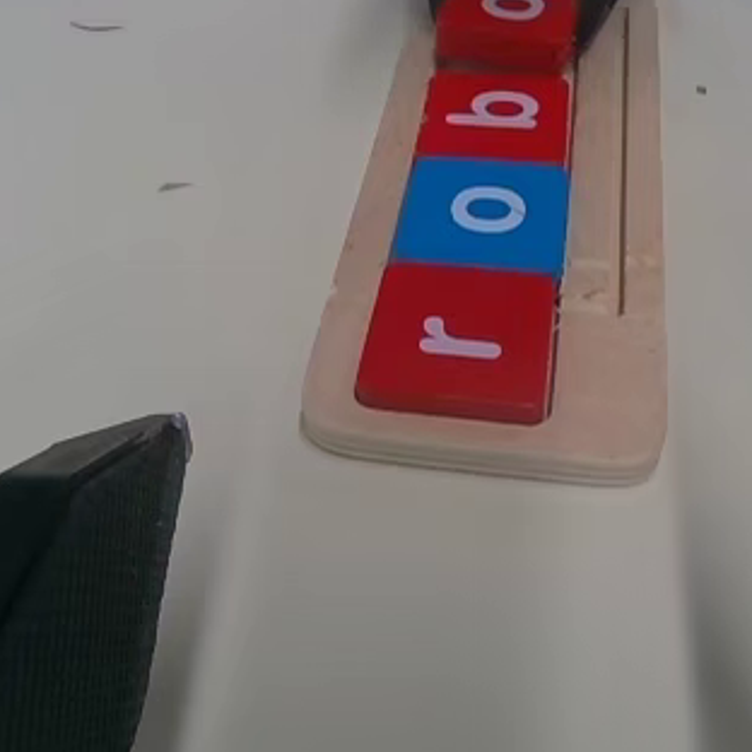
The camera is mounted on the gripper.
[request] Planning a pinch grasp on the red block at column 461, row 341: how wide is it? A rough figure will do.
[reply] Somewhere near 0.03 m.
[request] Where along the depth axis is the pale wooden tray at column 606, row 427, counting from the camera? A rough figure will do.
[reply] Close to 0.17 m.
